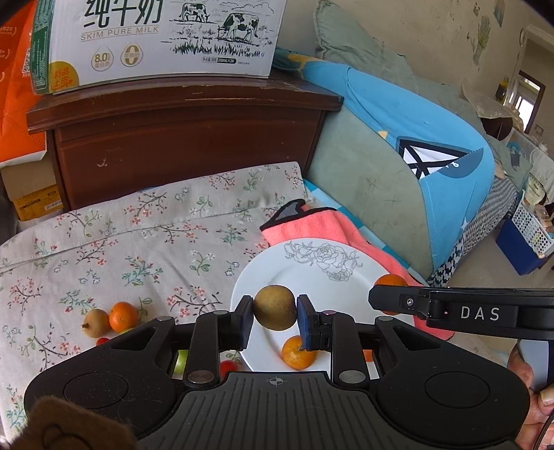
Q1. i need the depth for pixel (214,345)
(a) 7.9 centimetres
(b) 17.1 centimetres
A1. a

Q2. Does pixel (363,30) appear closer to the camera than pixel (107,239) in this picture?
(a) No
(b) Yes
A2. a

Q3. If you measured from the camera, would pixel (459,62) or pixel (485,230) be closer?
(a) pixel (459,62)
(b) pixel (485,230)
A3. b

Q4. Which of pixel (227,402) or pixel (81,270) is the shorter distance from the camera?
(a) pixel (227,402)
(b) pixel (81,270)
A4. a

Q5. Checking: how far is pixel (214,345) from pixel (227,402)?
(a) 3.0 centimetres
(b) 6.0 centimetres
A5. a

